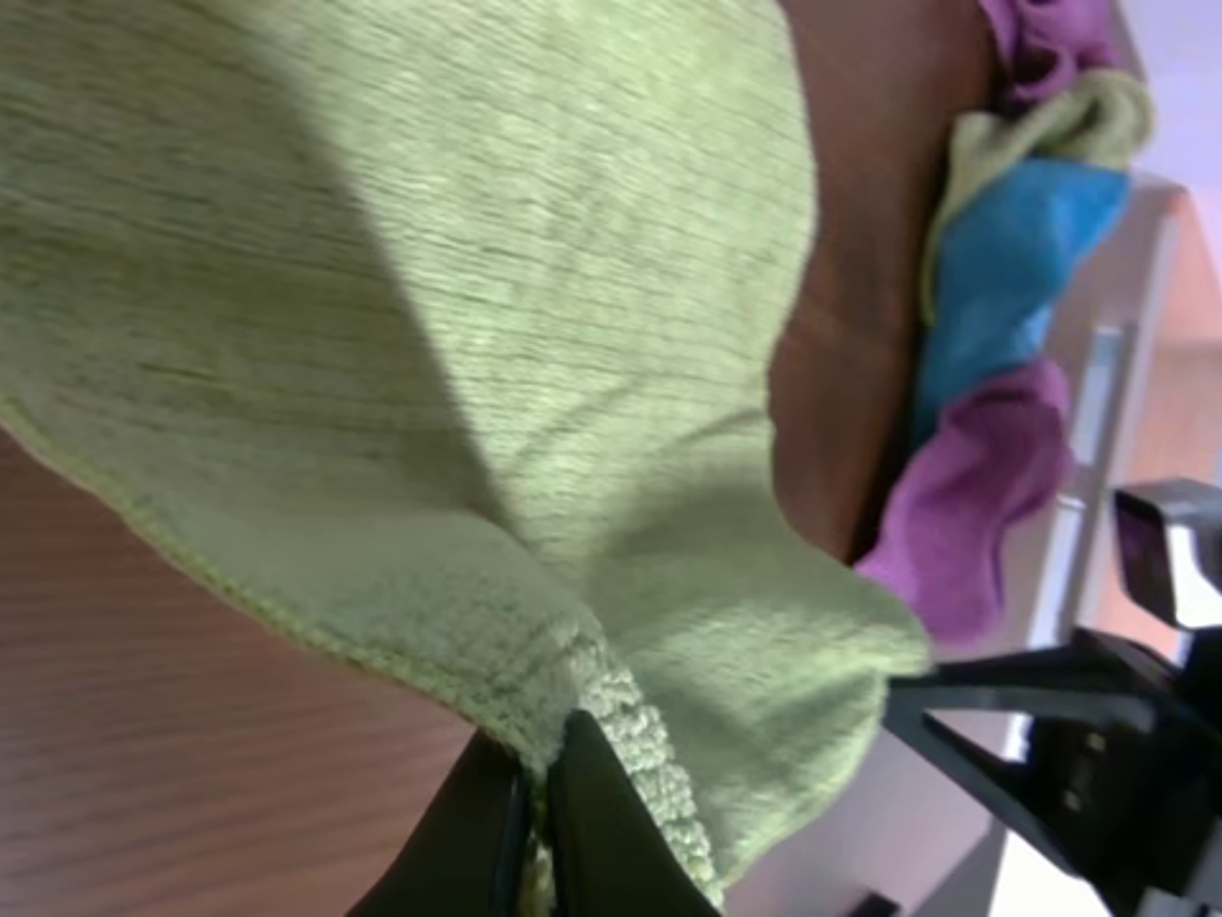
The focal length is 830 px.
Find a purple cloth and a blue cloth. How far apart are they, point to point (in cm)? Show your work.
Purple cloth: pixel (994, 462), depth ≈ 47.9 cm
Blue cloth: pixel (1017, 243), depth ≈ 44.6 cm
Gap across the image ≈ 11.9 cm
Depth gap = 47.9 - 44.6 = 3.3 cm
Straight-line distance = sqrt(gap across the image^2 + depth gap^2) = sqrt(11.9^2 + 3.3^2) = 12.3 cm
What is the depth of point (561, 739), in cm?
8.3
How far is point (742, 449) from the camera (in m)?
0.339
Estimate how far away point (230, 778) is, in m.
0.206
